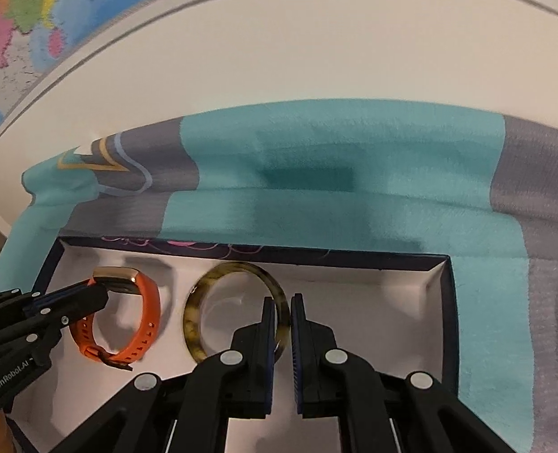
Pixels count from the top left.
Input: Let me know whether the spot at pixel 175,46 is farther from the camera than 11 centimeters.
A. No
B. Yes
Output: B. Yes
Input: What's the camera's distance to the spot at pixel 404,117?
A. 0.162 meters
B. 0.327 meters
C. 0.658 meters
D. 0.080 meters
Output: A. 0.162 meters
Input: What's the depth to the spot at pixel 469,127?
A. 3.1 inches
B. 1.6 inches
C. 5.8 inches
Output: C. 5.8 inches
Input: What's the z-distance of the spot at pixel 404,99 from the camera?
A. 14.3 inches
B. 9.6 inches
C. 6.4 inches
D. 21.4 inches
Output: C. 6.4 inches
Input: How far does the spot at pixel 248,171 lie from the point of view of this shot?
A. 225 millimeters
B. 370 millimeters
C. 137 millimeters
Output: A. 225 millimeters
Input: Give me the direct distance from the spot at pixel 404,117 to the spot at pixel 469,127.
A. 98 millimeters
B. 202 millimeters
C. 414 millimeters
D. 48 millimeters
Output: D. 48 millimeters
